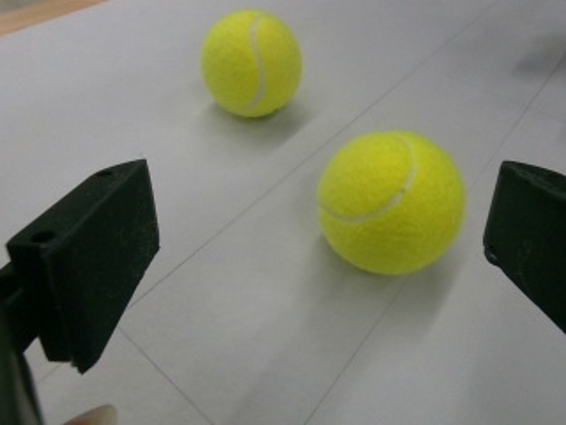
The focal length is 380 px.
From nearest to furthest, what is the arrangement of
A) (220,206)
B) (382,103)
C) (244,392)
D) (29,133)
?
(244,392) → (220,206) → (29,133) → (382,103)

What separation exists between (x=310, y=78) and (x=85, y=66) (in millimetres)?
180

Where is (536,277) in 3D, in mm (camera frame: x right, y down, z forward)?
(53, 14, 78)

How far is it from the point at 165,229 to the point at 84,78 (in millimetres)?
173

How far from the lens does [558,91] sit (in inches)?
12.23

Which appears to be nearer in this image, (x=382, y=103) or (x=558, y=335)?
(x=558, y=335)

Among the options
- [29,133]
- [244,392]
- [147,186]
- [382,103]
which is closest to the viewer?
[147,186]

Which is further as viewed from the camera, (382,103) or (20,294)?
(382,103)

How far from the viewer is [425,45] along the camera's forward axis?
357 mm

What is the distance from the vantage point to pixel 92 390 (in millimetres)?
147

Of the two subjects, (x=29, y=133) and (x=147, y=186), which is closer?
(x=147, y=186)

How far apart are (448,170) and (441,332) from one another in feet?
0.234

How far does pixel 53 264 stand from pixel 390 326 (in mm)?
142

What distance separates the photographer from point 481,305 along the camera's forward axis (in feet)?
0.581

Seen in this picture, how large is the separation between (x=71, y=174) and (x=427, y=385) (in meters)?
0.217

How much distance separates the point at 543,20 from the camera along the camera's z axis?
406 millimetres

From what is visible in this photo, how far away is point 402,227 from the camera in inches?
5.85

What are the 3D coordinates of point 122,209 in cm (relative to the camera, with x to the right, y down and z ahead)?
(-3.4, -0.1, 8.2)

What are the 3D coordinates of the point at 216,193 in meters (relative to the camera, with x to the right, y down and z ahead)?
(-0.038, -0.011, 0.220)

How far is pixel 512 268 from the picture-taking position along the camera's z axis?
0.085 m

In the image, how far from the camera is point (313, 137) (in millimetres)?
258

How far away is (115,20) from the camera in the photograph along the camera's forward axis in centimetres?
36.4

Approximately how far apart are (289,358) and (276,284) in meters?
0.036
